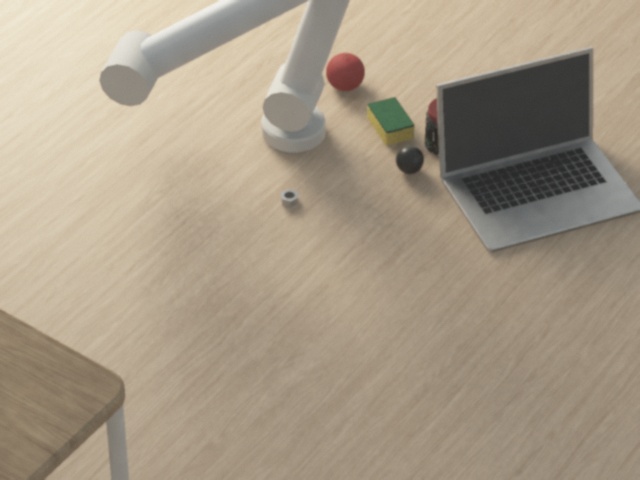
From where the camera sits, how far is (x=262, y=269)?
12.722ft

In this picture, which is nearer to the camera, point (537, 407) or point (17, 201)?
point (537, 407)

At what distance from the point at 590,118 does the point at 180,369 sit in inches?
40.08

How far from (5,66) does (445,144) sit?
96.5 cm

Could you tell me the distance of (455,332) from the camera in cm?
376.3

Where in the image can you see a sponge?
(390, 121)

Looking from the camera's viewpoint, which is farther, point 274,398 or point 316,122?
point 316,122

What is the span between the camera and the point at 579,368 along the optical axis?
3.70 meters

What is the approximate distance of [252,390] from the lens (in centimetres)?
365.2

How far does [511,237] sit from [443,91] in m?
0.31

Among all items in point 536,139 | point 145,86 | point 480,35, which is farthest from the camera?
point 480,35

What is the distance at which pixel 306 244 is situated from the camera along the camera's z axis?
3.93 metres

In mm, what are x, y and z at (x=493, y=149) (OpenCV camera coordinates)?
(342, -178, 4069)

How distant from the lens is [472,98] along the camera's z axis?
399.2 centimetres

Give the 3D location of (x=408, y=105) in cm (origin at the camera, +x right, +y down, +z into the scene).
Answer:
(18.2, -27.6, 423.7)

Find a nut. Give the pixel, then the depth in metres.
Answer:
(289, 195), 4.020 metres

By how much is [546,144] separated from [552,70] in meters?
0.16

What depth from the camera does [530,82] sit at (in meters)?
4.03

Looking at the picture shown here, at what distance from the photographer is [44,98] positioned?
4.24 m
